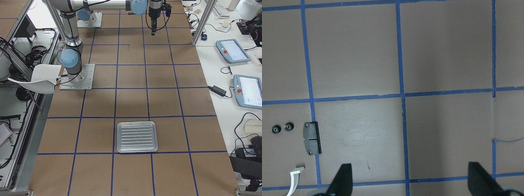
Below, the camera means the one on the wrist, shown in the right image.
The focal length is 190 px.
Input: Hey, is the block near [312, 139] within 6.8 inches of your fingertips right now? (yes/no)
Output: No.
